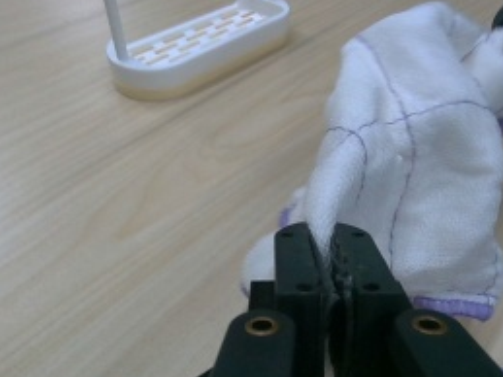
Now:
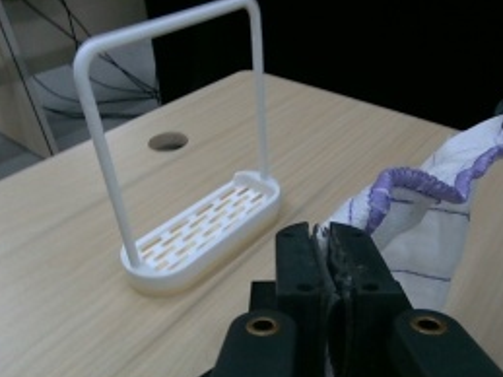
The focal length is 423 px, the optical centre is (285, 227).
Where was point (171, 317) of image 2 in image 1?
[162, 118]
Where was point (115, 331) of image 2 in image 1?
[99, 126]
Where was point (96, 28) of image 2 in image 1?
out of view
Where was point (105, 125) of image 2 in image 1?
hidden
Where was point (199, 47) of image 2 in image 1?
out of view
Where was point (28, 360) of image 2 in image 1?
[1, 144]
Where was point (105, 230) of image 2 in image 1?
[92, 42]
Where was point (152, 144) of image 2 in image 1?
out of view
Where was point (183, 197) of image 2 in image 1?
[181, 20]
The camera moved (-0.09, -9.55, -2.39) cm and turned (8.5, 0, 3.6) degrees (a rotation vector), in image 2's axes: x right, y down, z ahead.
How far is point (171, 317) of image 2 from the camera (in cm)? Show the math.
In image 1: (162, 118)
Lens distortion: small
Corrected for the turn = (162, 118) rotated by (-8.5, 0, -3.6) degrees = (161, 191)
Disparity in y = 191 - 317 = -126 px
Pixels from centre = 191 - 227 = -36 px
Depth = (focal length · move down - pixels from centre · move ahead) / disparity = (423 · (-9.55) - (-36) · (-2.39)) / (-126) = (-4039.65 - 86.04) / (-126) = -4125.69 / (-126) = 32.7 cm
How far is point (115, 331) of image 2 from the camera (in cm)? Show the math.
In image 1: (99, 126)
Lens distortion: small
Corrected for the turn = (99, 126) rotated by (-8.5, 0, -3.6) degrees = (99, 202)
Disparity in y = 202 - 331 = -129 px
Pixels from centre = 202 - 227 = -25 px
Depth = (focal length · move down - pixels from centre · move ahead) / disparity = (423 · (-9.55) - (-25) · (-2.39)) / (-129) = (-4039.65 - 59.75) / (-129) = -4099.4 / (-129) = 31.8 cm
